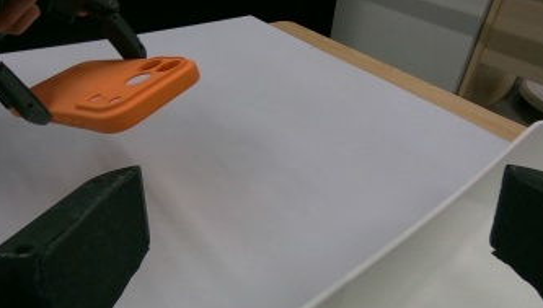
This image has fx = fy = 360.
- the surface at (384, 28) ↔ the surface at (54, 155) distance (cm): 158.6
- estimated depth of the surface at (419, 303) (cm): 22.8
- the surface at (323, 193) depth (from camera) (cm): 31.5
